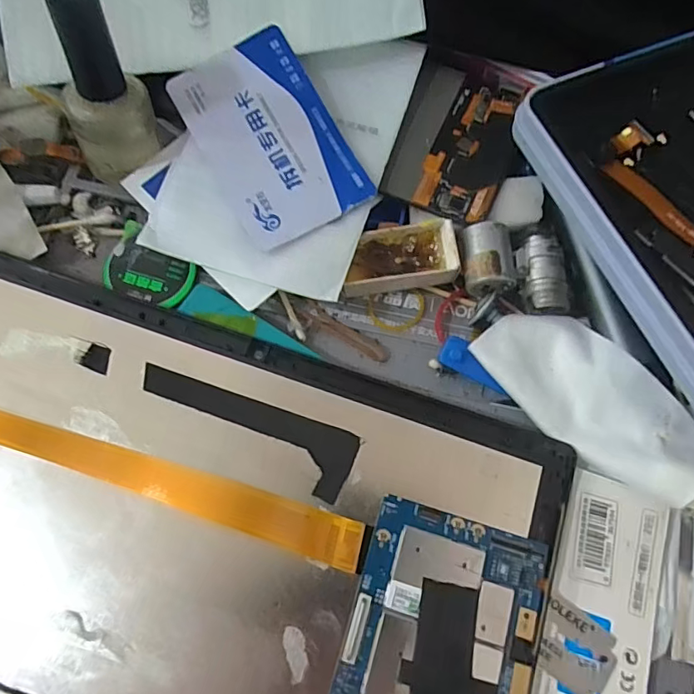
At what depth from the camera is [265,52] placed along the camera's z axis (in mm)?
211

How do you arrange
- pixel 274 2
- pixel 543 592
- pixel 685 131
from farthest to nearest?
pixel 274 2
pixel 685 131
pixel 543 592

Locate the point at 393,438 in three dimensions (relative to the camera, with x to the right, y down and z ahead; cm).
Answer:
(1.6, 3.2, 17.9)

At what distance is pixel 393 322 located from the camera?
0.21 meters

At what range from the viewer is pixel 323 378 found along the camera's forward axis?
0.19m

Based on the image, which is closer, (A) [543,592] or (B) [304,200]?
(A) [543,592]

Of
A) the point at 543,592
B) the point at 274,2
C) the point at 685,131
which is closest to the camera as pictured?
the point at 543,592

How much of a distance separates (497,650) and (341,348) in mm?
116

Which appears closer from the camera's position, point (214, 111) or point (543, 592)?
point (543, 592)

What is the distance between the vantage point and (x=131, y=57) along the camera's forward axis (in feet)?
0.69

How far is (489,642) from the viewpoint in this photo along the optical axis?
158mm

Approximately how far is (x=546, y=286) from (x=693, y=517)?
0.10m

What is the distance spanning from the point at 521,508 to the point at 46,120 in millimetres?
250

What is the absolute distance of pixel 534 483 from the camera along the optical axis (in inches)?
6.91

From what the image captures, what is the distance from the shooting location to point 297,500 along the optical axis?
0.562 feet

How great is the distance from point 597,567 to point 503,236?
0.12 m

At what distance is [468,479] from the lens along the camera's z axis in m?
0.17

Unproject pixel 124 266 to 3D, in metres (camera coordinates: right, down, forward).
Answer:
(-0.093, -0.034, 0.213)

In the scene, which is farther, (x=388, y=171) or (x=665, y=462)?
(x=388, y=171)

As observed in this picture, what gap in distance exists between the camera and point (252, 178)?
20.4 centimetres

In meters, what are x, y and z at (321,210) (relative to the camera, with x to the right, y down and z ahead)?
(-0.010, -0.054, 0.201)

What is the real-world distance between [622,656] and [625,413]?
0.259ft

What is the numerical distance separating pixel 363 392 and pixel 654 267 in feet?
0.34
